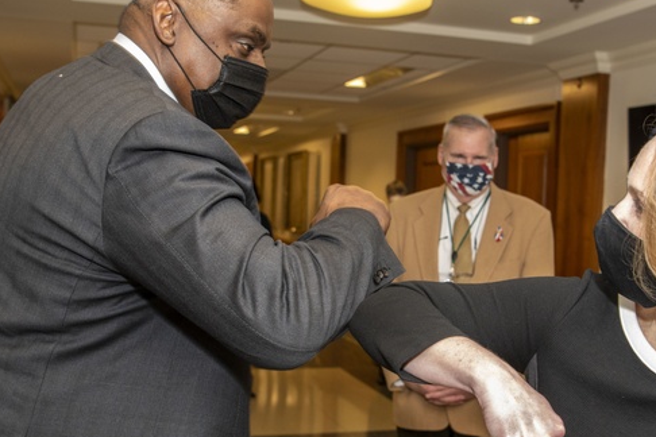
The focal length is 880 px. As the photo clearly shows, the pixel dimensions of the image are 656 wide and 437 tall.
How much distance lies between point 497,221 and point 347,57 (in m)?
4.55

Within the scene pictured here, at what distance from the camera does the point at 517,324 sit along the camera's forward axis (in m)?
1.36

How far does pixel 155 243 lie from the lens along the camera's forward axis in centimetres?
107

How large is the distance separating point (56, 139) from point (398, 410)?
2014mm

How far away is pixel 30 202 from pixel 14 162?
7cm

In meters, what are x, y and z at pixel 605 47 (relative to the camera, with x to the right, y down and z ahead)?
(1.95, -1.19, 6.14)

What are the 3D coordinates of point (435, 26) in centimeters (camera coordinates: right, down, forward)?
(72, -128, 594)

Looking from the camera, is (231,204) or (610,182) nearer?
(231,204)

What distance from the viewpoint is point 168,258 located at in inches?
42.0

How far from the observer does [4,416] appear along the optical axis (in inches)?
47.1

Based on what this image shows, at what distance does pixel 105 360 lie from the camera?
120cm

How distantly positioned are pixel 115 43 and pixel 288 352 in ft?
1.95

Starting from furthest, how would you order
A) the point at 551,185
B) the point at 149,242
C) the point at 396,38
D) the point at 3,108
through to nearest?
the point at 3,108
the point at 551,185
the point at 396,38
the point at 149,242

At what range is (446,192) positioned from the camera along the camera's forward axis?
3.08 meters

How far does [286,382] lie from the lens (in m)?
7.71

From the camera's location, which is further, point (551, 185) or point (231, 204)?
point (551, 185)

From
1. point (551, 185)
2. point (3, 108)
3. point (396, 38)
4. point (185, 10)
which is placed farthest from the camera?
point (3, 108)

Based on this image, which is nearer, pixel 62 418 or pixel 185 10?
pixel 62 418

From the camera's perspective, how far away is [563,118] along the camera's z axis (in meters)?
6.82

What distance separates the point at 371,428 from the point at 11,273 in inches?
200

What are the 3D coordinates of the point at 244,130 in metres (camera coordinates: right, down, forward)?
(-1.39, -1.48, 15.24)

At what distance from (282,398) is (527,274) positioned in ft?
14.1

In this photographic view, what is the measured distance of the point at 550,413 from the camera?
1.07 metres
